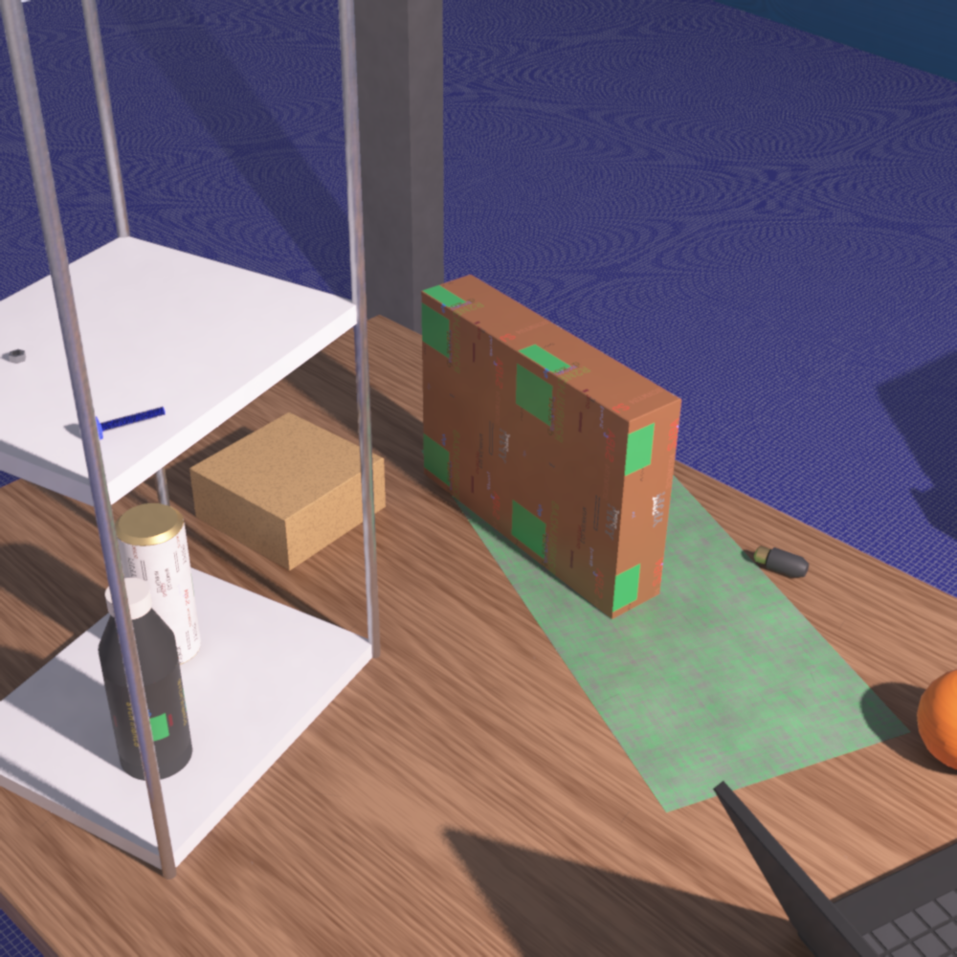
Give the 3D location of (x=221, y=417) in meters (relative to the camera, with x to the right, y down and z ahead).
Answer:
(-0.161, -0.038, 0.853)

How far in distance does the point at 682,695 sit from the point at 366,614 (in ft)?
0.928

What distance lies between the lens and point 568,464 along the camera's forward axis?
115.8 centimetres

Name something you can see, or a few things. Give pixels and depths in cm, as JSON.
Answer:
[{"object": "bolt", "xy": [128, 419], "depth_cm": 81.5}, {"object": "plug", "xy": [782, 562], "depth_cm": 123.1}]

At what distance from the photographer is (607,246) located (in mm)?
3543

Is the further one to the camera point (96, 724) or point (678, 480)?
point (678, 480)

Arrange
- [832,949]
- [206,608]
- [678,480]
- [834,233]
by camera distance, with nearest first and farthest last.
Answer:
[832,949] < [206,608] < [678,480] < [834,233]

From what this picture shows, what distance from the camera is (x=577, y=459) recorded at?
1.145 m

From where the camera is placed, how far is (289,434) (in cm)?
132.0

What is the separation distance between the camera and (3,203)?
12.224 feet

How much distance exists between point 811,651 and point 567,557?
22.4cm

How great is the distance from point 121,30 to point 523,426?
435.8 cm

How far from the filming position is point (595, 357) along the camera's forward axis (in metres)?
1.153

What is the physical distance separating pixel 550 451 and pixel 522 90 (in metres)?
3.580

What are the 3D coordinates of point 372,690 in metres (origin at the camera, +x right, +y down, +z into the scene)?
(-0.087, 0.174, 1.114)

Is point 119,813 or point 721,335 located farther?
point 721,335

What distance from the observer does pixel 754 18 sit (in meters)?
5.214

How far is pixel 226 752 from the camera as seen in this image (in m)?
1.036
